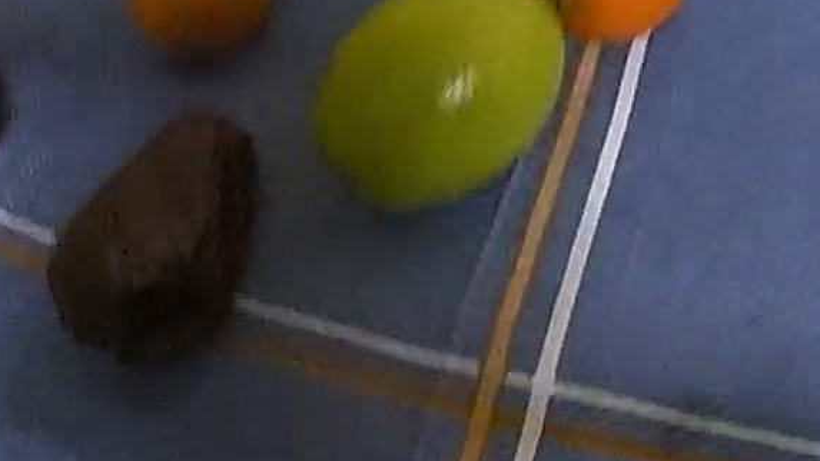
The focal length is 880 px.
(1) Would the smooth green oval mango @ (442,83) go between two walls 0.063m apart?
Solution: Yes
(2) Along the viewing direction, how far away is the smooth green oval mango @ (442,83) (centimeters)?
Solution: 14.7cm or so.
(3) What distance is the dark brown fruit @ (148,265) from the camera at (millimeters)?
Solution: It's roughly 147mm from the lens.
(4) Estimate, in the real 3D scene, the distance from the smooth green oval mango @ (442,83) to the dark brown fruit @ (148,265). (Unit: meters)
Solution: Close to 0.062m.
